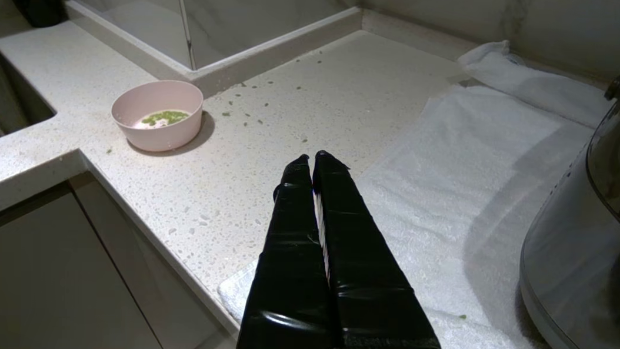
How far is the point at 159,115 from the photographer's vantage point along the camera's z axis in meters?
0.551

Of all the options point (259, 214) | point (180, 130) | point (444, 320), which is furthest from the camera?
point (180, 130)

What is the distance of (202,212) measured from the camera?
1.366ft

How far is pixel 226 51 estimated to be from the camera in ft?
1.944

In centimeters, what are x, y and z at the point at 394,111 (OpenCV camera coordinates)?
(12.1, -9.1, 56.9)

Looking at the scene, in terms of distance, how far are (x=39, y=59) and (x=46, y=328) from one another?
47.8cm

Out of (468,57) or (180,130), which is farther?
(468,57)

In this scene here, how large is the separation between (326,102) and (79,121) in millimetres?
363

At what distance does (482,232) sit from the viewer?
40.0cm

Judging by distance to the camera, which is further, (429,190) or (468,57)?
(468,57)

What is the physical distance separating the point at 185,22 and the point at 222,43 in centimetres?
7.2

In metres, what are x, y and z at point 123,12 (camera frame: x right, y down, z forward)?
(-0.318, -0.276, 0.640)

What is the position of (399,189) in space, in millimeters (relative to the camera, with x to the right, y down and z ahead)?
(100, 18, 441)

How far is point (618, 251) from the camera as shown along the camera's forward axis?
230 millimetres

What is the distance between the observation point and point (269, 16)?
0.628 metres

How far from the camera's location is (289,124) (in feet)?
1.777

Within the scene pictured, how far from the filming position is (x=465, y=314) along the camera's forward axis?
0.331 m

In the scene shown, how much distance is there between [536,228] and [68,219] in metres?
0.582

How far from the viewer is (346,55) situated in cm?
70.6

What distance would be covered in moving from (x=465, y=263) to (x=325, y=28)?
0.514 metres

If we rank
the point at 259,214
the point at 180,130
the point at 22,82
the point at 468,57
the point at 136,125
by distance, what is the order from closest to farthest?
the point at 259,214 < the point at 180,130 < the point at 136,125 < the point at 468,57 < the point at 22,82

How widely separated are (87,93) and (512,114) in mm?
632

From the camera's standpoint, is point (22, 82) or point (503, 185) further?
point (22, 82)
